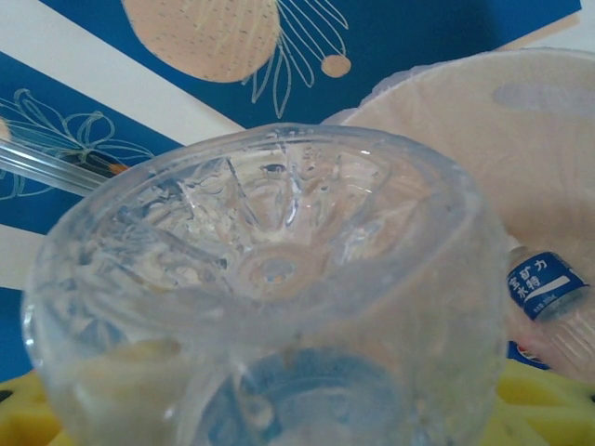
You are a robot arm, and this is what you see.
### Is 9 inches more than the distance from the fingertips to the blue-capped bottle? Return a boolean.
false

